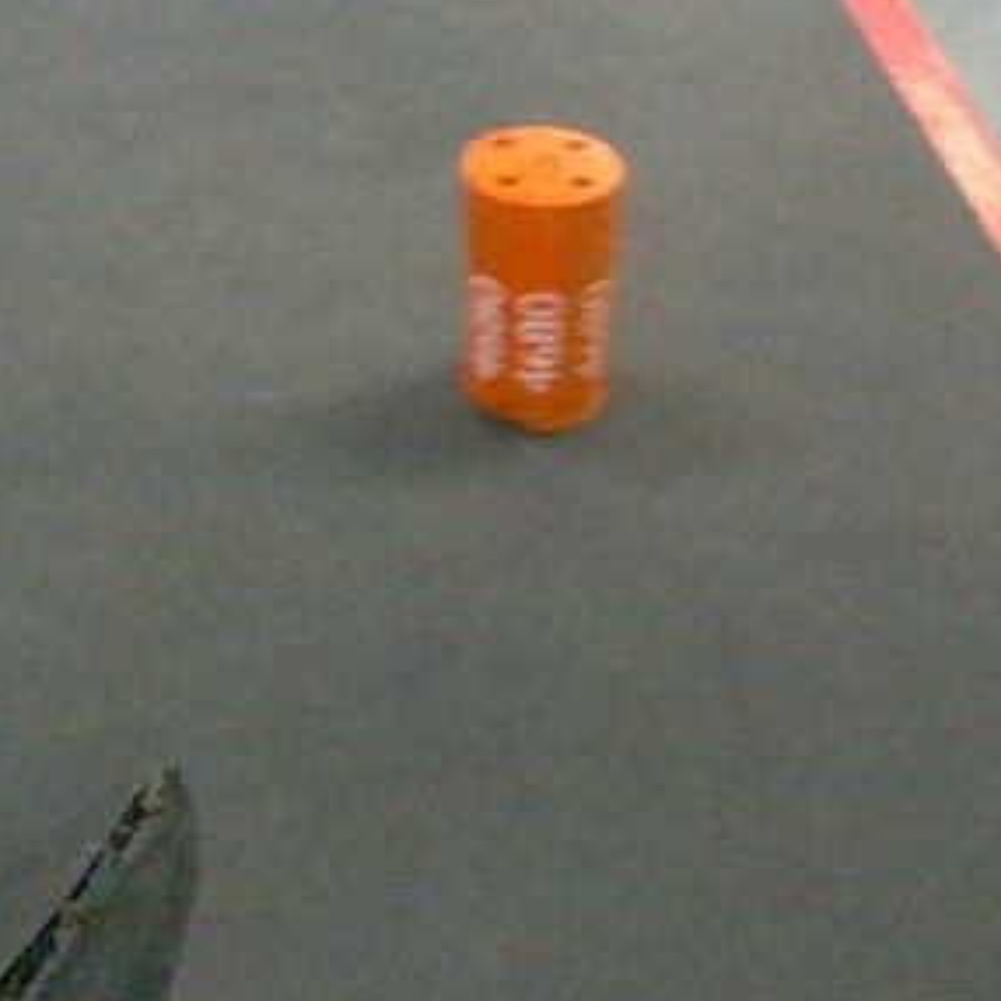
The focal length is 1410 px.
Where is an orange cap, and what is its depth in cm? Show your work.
Location: (533, 274)
Endpoints: (542, 127), (542, 432)
Size in the image = 432 - 127 = 305 px
Actual size ≈ 9.0 cm
Depth = focal length · actual size / size in the image = 1410 · 9.0 / 305 = 41.6 cm
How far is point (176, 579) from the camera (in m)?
0.373
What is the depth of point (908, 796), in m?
0.340
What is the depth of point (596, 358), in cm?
43.1
